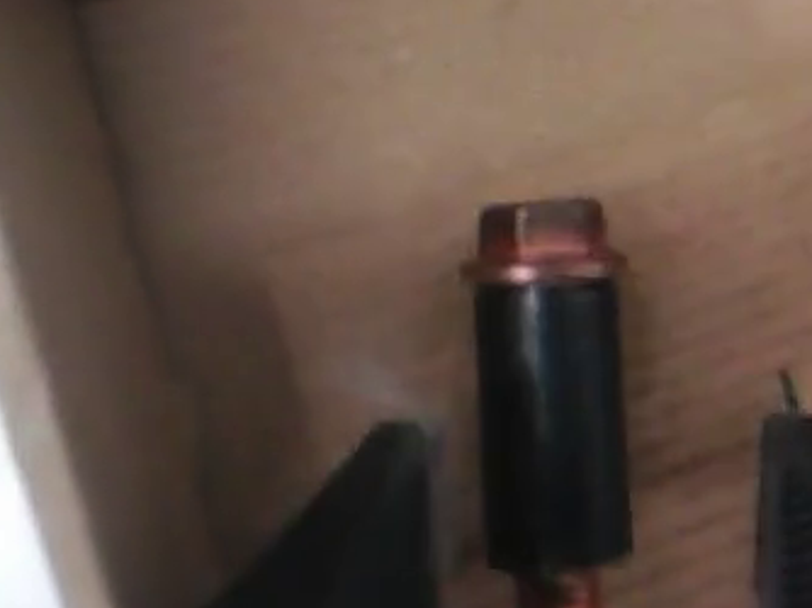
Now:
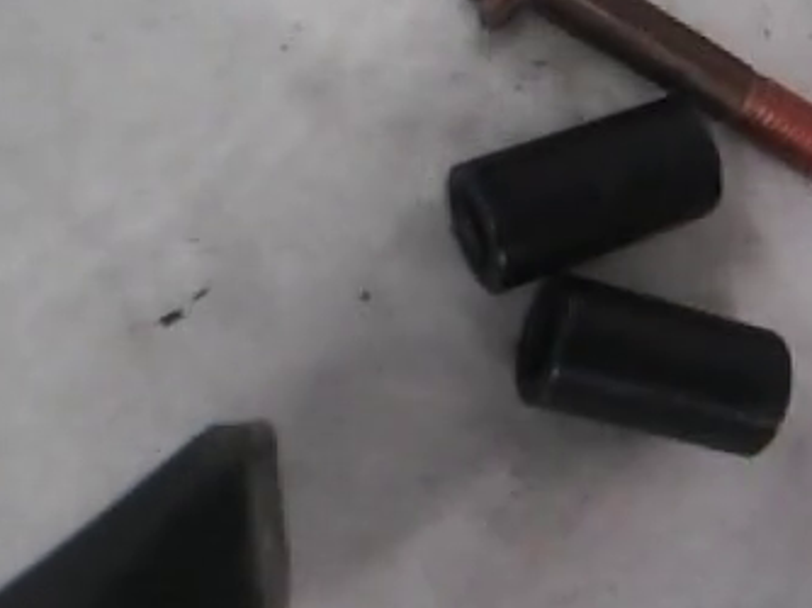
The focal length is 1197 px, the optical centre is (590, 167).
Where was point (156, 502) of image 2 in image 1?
on the gripper
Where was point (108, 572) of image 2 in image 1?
on the gripper
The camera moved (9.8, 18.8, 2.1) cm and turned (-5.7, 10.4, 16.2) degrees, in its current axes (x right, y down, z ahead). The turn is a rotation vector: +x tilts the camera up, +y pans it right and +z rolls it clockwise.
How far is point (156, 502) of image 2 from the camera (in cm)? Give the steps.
In image 1: it moves with the camera, so can't triangulate
Estimated depth ≈ 9.7 cm
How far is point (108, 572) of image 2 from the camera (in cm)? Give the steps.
In image 1: it moves with the camera, so can't triangulate
Estimated depth ≈ 8.6 cm
